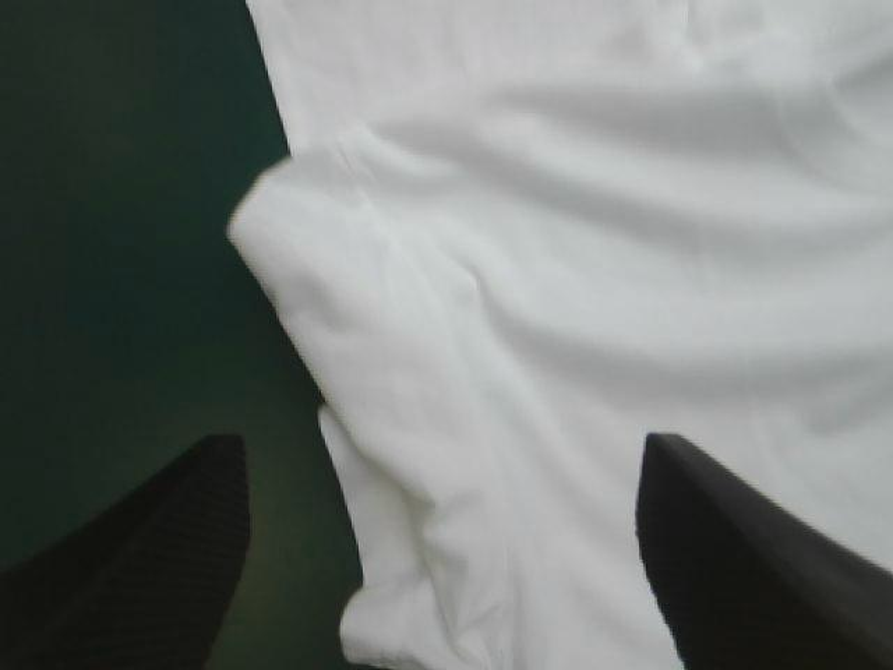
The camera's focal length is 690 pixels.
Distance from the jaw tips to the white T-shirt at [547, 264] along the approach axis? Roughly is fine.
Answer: approximately 7 in
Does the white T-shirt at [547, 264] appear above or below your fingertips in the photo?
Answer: above
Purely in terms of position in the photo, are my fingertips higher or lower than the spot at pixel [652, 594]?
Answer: higher
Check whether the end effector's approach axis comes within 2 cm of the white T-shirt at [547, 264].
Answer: no
